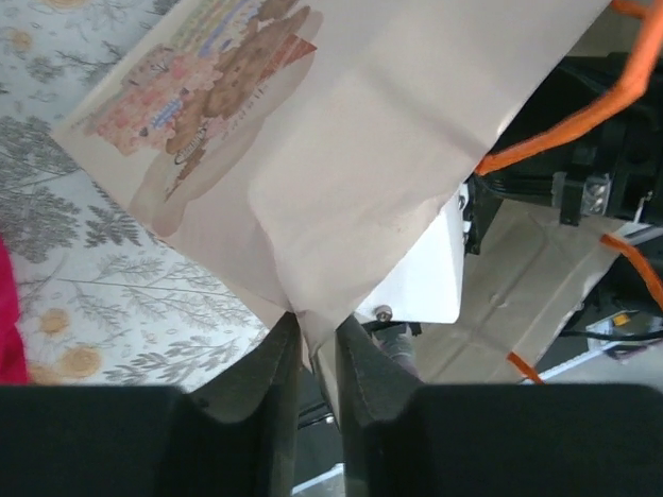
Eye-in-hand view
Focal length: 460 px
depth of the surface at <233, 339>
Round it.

16 inches

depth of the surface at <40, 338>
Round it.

14 inches

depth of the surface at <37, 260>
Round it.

13 inches

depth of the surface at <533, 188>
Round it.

7 inches

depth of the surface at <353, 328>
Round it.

5 inches

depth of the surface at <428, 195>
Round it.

5 inches

